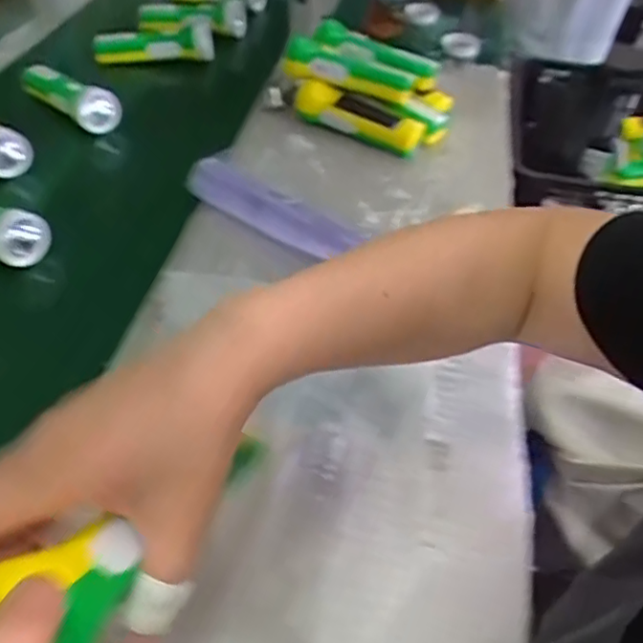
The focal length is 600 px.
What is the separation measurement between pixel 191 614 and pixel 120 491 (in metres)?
0.17

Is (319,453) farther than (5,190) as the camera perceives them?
No

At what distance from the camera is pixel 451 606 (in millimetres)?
374

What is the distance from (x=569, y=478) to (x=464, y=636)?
38.9 centimetres

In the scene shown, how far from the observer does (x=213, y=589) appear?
380 mm

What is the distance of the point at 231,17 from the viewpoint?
0.95 m

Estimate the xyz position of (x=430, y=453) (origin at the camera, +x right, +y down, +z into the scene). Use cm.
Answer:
(8.1, 9.8, 44.9)

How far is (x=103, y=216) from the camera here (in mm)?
790

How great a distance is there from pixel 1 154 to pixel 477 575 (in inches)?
26.24

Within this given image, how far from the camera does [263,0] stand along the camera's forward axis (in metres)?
1.06

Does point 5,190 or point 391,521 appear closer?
point 391,521

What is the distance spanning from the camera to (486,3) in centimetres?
89.7

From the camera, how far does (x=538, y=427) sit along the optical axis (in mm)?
720

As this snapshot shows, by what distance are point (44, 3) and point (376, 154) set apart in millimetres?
643

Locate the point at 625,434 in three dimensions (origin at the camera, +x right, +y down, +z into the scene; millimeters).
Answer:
(343, 128, 680)

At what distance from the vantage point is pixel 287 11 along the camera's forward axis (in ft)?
3.11

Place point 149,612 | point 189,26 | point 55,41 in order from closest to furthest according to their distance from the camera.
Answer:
1. point 149,612
2. point 189,26
3. point 55,41

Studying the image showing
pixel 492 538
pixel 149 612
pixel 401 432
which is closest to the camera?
pixel 149 612

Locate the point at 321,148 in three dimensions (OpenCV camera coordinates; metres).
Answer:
(0.001, -0.223, 0.776)

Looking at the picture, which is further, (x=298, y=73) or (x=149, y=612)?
(x=298, y=73)

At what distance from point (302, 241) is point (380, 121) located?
22.0cm

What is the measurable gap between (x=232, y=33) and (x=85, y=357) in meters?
0.61

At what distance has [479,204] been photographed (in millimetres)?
713
